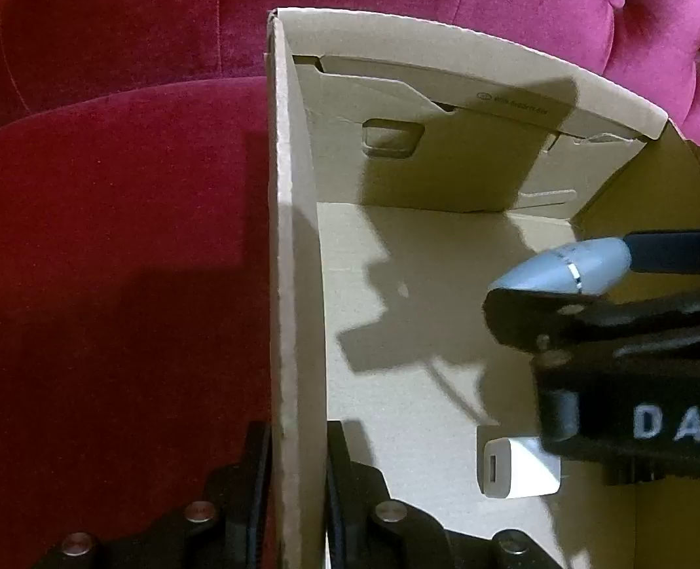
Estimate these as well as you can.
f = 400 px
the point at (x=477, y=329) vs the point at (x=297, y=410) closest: the point at (x=297, y=410)
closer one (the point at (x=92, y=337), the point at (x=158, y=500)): the point at (x=158, y=500)
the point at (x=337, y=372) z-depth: 18 centimetres
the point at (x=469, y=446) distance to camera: 18 centimetres
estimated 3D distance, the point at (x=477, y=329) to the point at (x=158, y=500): 18 centimetres
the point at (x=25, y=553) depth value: 11 centimetres
